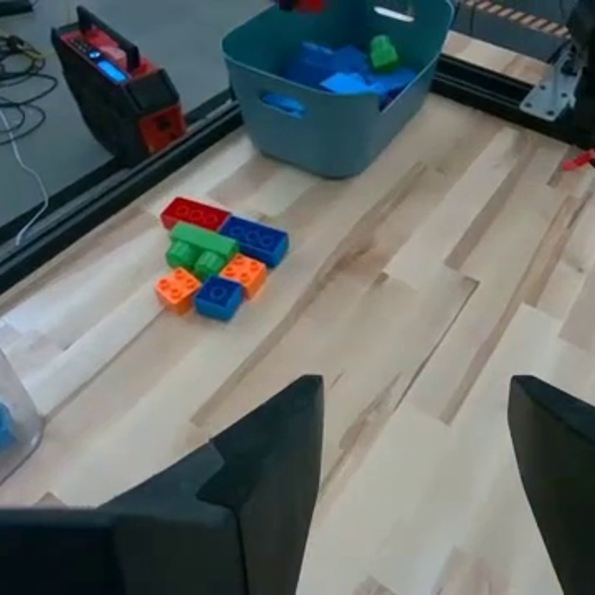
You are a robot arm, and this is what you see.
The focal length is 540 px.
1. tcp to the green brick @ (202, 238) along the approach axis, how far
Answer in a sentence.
Ignoring sideways offset, the green brick @ (202, 238) is ahead of the fingertips along the tool axis by 393 mm.
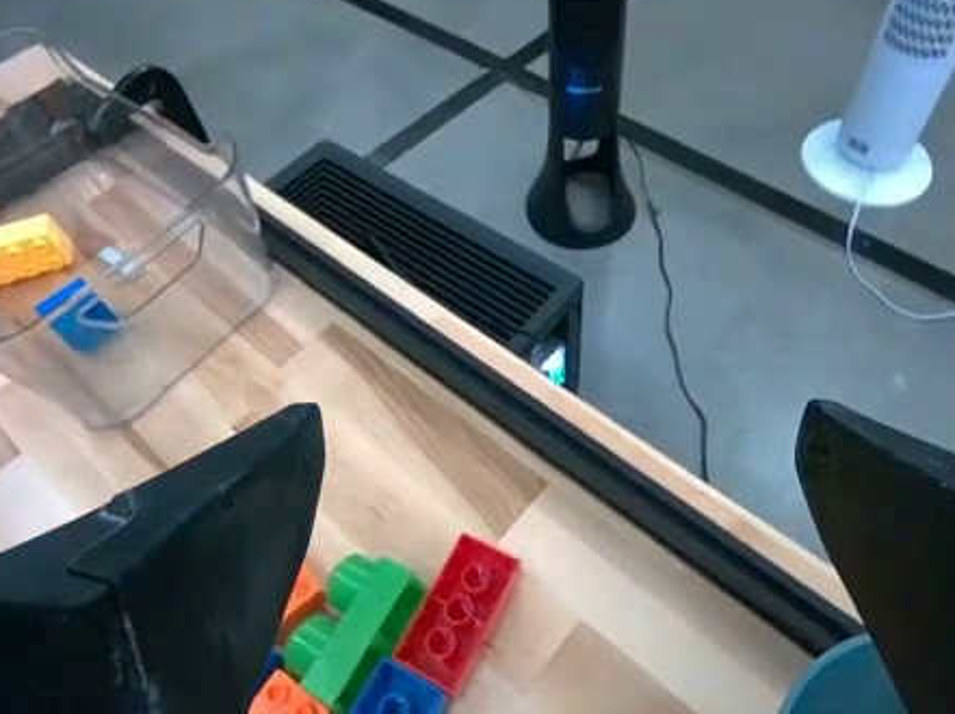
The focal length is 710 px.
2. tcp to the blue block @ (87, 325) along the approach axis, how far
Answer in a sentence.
Ignoring sideways offset, the blue block @ (87, 325) is ahead of the fingertips along the tool axis by 225 mm.
